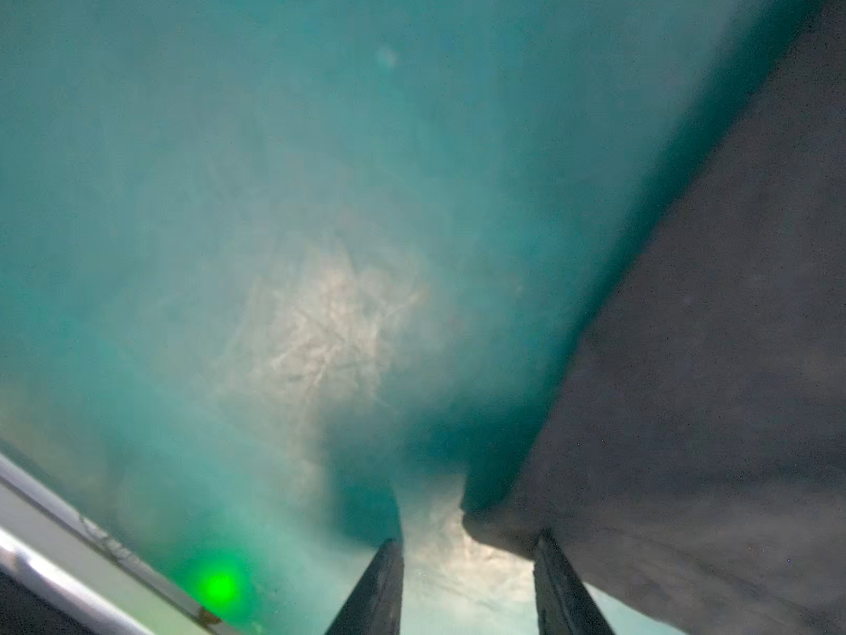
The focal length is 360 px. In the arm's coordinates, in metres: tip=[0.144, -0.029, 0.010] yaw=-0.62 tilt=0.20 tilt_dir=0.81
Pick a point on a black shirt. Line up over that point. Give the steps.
Black shirt: at (761, 358)
Where the gripper would land: (465, 516)
Error right in the image: about 0.067 m
Error up in the image: about 0.046 m
Image right, in the arm's axes = (cos(yaw), sin(yaw)) = (cos(-0.62), sin(-0.62)) = (0.814, -0.581)
Image up, in the arm's axes = (-sin(yaw), cos(yaw)) = (0.581, 0.814)
Move = error right * image right + error up * image up = 0.067 * (0.814, -0.581) + 0.046 * (0.581, 0.814) = (0.081, -0.001) m
Goal = tip + move = (0.144, -0.029) + (0.081, -0.001) = (0.225, -0.030) m
Distance to move = sqrt(0.081^2 + (-0.001)^2) = 0.081 m
Lined up before moving (within 0.02 m)? 0.081 >= 0.02, so no
